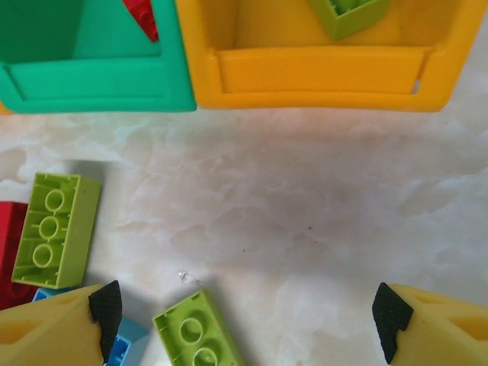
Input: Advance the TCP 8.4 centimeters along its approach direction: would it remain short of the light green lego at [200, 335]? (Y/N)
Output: N
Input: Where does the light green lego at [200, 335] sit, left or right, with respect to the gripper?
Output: left
